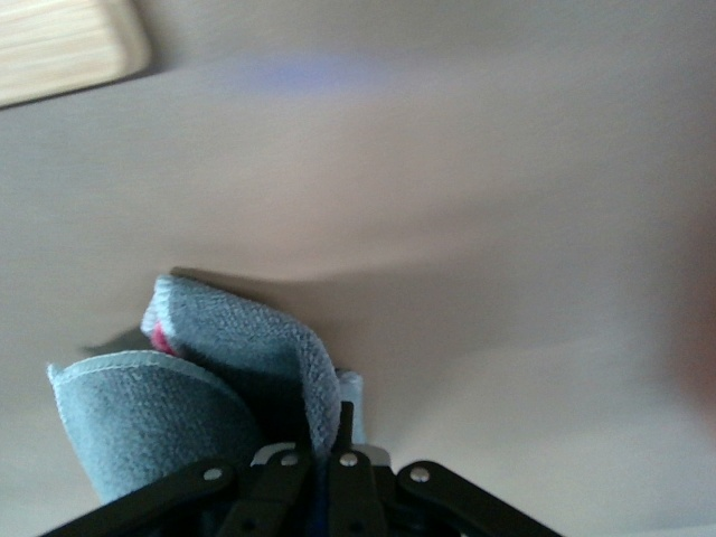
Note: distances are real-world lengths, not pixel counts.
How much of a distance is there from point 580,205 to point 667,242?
0.041m

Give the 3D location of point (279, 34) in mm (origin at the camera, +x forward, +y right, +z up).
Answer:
(118, -22, 65)

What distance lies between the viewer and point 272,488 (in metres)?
0.105

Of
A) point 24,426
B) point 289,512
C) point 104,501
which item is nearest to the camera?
point 289,512

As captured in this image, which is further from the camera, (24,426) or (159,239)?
(24,426)

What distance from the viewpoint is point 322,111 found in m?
0.130

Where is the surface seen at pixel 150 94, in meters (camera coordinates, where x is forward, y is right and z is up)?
(0.126, -0.062, 0.052)

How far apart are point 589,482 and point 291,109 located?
10.32 inches

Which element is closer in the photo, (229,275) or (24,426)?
(229,275)

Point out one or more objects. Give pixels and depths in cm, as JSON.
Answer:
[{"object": "cloth", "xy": [201, 380], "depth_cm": 15.1}]

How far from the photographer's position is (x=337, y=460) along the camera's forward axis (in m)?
0.118

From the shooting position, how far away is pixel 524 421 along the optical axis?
8.54 inches

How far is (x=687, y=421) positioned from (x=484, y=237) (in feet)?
0.543

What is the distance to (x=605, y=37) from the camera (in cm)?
12.1

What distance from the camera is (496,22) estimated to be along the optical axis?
0.387 feet

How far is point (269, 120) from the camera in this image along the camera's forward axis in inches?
5.17

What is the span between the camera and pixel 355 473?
0.112 meters

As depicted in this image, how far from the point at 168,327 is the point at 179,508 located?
0.071m
